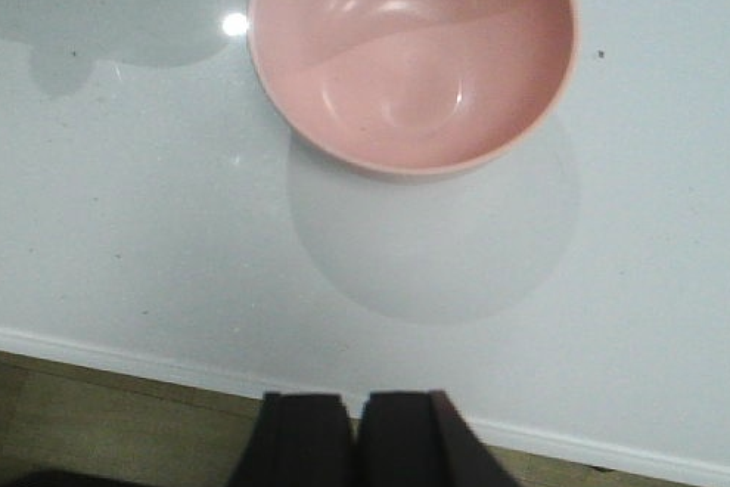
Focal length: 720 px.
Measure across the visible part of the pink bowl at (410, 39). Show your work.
Real size ≈ 12.9 cm
Opposite edges: (249, 44), (572, 44)
Size in pixels = 572 - 249 = 323 px
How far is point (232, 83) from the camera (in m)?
0.347
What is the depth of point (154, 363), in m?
0.309
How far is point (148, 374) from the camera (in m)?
0.310
